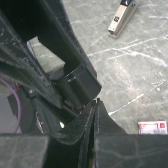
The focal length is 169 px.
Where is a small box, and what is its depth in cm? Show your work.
Pixel: (152, 127)
Opposite edges: (139, 127), (166, 127)
Size in pixels = 166 - 139 = 27 px
True size ≈ 6.3 cm
Distance from the camera = focal length × true size / size in pixels = 169 × 6.3 / 27 = 39.4 cm
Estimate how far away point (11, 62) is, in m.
0.12
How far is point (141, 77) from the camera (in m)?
0.45
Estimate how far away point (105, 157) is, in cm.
3.1
